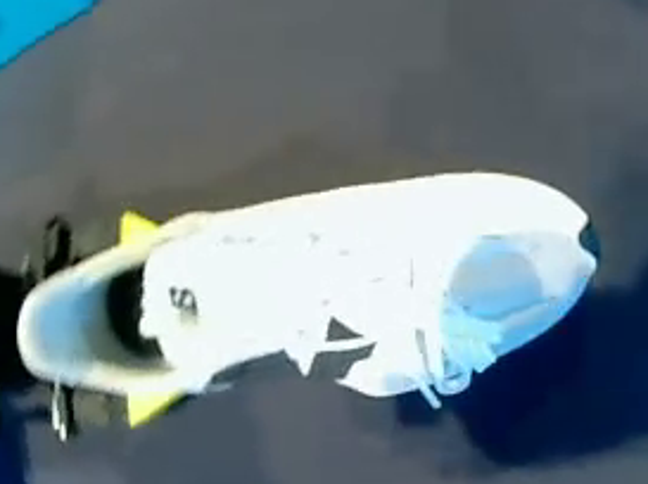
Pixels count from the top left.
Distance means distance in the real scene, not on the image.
Question: Calculate the distance from pixel (380, 397) to pixel (464, 290).
Answer: 11.0 cm

Question: Quick one: depth of pixel (380, 397)?
Answer: 27.9 cm

Question: i need the depth for pixel (409, 307)
Answer: 19.7 cm

Question: What distance is pixel (248, 55) from the camera at?
Answer: 33.4 cm

